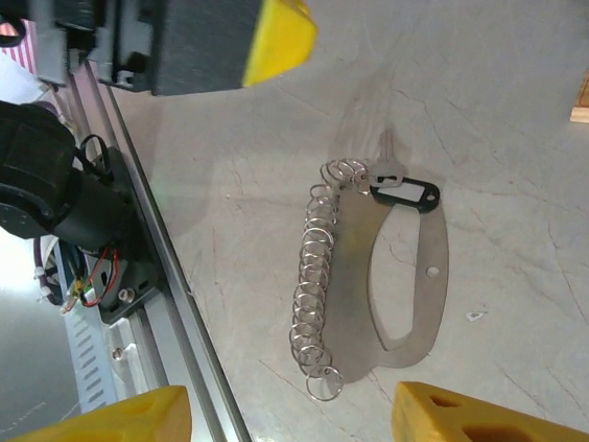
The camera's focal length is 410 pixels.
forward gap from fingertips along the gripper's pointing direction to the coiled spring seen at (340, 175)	242 mm
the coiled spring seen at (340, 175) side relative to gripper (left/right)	right
